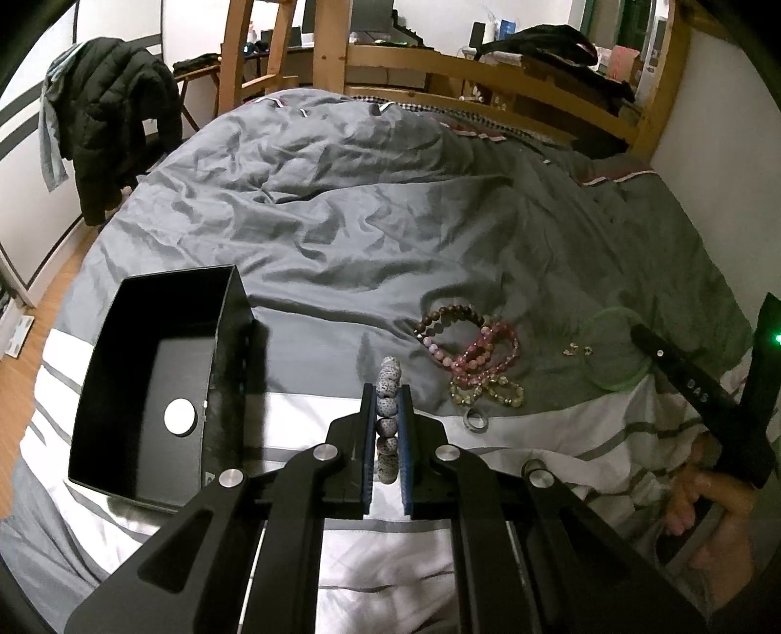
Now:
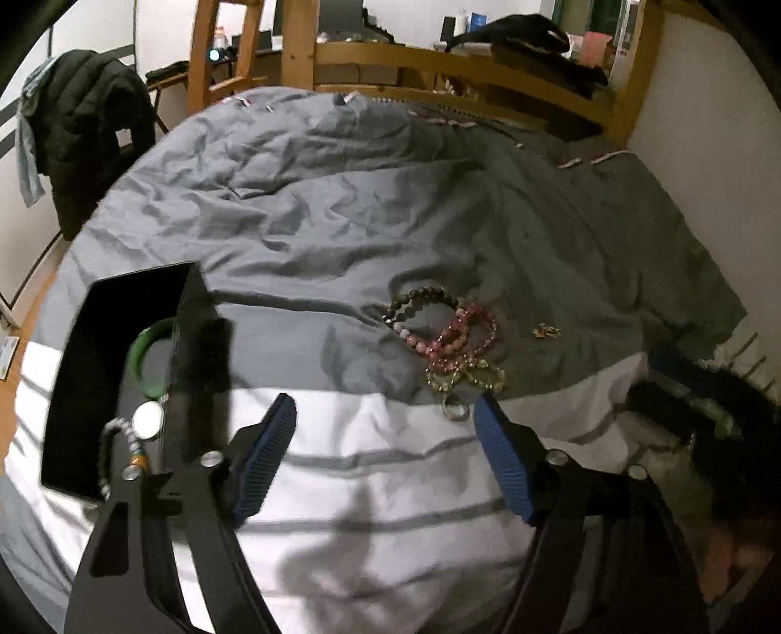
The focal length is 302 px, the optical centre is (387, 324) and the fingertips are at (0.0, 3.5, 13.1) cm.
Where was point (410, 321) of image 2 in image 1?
[439, 336]
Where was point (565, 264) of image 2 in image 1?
[586, 285]
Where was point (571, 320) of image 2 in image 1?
[588, 341]
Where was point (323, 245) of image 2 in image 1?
[359, 257]
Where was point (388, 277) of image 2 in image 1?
[420, 293]
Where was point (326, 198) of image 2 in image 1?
[361, 209]
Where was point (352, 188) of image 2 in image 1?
[386, 200]
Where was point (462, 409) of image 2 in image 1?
[481, 422]
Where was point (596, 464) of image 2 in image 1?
[599, 481]
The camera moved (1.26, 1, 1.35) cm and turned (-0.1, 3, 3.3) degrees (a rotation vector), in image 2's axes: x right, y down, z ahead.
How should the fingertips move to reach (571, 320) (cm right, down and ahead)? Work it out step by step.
In image 1: (588, 341)
Lens distortion: too large to triangulate
Depth: about 24.7 cm
Right of the camera: about 17.4 cm
Down from the camera: about -0.3 cm
From the fingertips = (right, down, depth) - fingertips = (17.4, -0.3, 24.7) - (0.0, 3.5, 13.1) = (17.4, -3.8, 11.6) cm
Would closing now pinch that exact spot? no
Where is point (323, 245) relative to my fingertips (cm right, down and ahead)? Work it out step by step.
In image 1: (359, 257)
Lens distortion: too large to triangulate
Depth: about 25.5 cm
Right of the camera: about -5.6 cm
Down from the camera: about -7.0 cm
From the fingertips = (right, down, depth) - fingertips = (-5.6, -7.0, 25.5) - (0.0, 3.5, 13.1) = (-5.6, -10.5, 12.4) cm
Would closing now pinch that exact spot? no
